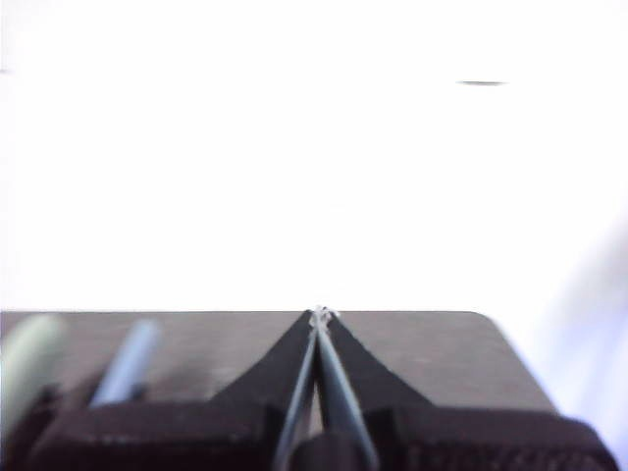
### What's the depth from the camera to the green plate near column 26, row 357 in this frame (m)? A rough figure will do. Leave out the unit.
0.50

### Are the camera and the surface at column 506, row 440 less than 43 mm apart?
No

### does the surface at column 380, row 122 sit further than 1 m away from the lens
No

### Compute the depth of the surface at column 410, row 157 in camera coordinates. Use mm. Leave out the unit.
813

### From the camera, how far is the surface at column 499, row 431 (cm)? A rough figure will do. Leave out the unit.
6

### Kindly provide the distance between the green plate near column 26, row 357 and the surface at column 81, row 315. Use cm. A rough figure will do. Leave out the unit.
42

